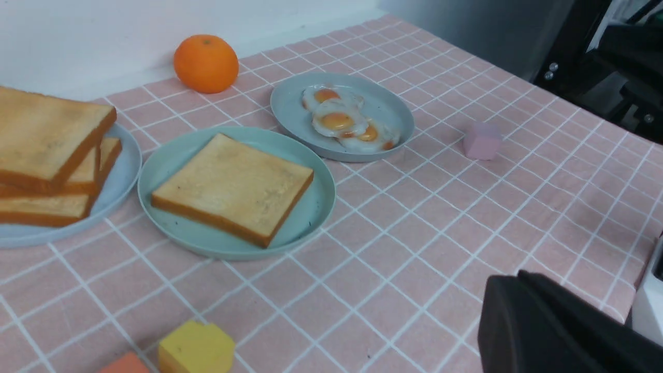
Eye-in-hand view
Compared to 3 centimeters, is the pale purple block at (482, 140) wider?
yes
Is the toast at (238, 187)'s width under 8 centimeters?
no
